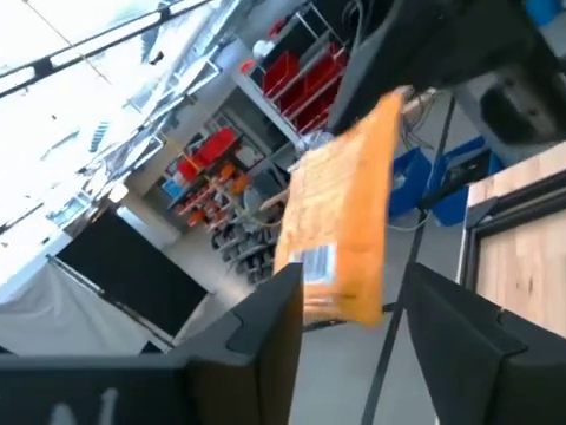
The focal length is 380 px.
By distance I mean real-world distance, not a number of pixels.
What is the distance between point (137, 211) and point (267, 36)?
9.247 ft

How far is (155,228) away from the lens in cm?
505.3

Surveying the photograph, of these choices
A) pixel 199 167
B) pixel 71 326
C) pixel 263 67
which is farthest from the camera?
pixel 263 67

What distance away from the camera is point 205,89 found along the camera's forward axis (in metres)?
5.328

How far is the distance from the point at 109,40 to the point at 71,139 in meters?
1.430

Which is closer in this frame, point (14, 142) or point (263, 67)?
point (14, 142)

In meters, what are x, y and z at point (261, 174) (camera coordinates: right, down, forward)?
(-0.146, -0.271, 2.744)

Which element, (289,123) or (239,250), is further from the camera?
(289,123)

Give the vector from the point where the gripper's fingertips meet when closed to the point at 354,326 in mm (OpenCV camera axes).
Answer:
(415, 671, 2169)

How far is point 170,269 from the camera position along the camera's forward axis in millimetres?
4808

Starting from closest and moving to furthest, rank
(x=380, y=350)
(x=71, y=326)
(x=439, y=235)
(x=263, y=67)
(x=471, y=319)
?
1. (x=471, y=319)
2. (x=380, y=350)
3. (x=439, y=235)
4. (x=71, y=326)
5. (x=263, y=67)

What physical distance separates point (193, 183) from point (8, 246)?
269.8 cm

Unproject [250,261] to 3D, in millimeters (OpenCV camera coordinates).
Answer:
(-277, 435, 3432)

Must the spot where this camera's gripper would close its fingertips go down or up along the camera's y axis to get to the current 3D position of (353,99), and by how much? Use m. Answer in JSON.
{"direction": "up", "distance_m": 0.062}

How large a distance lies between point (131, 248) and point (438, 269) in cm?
372.8

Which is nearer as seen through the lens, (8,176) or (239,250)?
(239,250)

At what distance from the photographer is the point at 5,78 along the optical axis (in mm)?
3163

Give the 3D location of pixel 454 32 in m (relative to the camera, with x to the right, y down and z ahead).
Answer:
(0.064, -0.067, 0.136)

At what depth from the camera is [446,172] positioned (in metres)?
2.370

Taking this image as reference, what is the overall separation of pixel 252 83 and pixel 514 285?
5.265 metres

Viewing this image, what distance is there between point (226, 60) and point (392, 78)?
5.714 meters

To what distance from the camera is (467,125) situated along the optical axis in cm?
305.5

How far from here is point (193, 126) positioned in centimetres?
518.5

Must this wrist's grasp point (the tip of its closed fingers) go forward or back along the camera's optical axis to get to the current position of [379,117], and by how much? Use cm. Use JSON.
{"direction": "forward", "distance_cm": 2.8}

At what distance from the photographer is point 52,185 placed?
182.38 inches

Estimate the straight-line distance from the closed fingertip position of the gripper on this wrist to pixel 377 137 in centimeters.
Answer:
5.3

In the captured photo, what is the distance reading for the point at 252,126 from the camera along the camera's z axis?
551.2 centimetres
